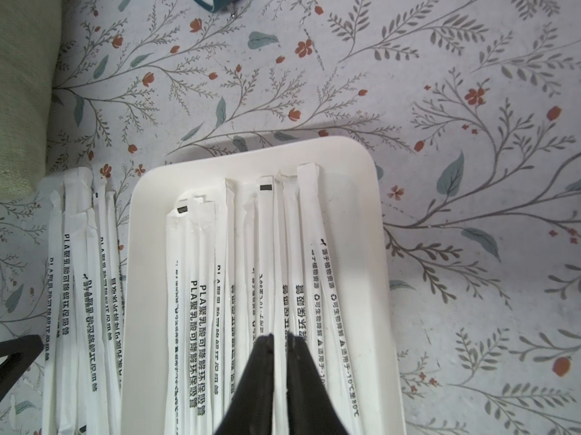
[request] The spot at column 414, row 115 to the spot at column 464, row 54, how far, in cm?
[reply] 5.7 centimeters
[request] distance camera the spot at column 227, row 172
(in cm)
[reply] 19.7 centimeters
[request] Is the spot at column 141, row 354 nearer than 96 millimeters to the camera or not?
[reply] no
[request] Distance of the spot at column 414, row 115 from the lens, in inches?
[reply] 7.6 inches
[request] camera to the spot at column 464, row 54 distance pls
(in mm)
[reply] 192 millimeters
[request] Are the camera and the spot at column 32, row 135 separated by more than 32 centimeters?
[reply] no
